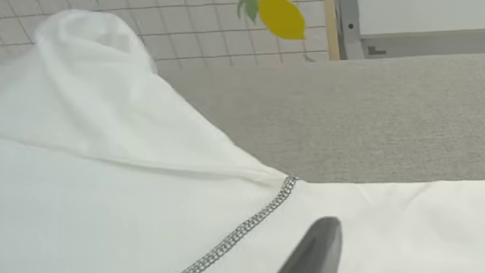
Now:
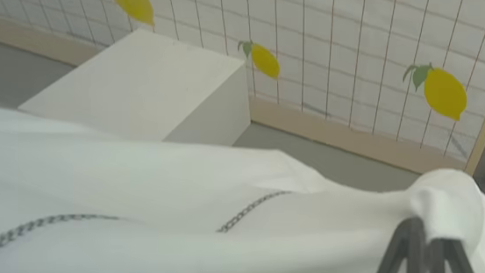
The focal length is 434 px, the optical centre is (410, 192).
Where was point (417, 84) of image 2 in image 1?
[253, 17]
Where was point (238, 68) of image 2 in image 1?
hidden
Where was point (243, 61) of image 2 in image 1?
hidden
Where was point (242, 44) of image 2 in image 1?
hidden
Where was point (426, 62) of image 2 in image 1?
out of view
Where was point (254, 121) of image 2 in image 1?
hidden
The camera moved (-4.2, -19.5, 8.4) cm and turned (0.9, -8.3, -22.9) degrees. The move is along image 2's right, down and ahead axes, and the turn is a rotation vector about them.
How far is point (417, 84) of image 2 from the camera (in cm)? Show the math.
In image 1: (253, 17)
Lens distortion: small
Corrected for the turn = (253, 17) rotated by (-0.9, 8.3, 22.9) degrees = (395, -4)
Parallax in y = -4 − 84 = -88 px
Pixels from centre = -4 − 192 = -196 px
Depth = (focal length × move down − pixels from centre × move ahead) / parallax = (434 × (-19.5) − (-196) × 8.4) / (-88) = (-8463 − (-1646.4)) / (-88) = -6816.6 / (-88) = 77.5 cm
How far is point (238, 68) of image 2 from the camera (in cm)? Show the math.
In image 1: hidden, so can't triangulate
Depth by eye ≈ 79.1 cm
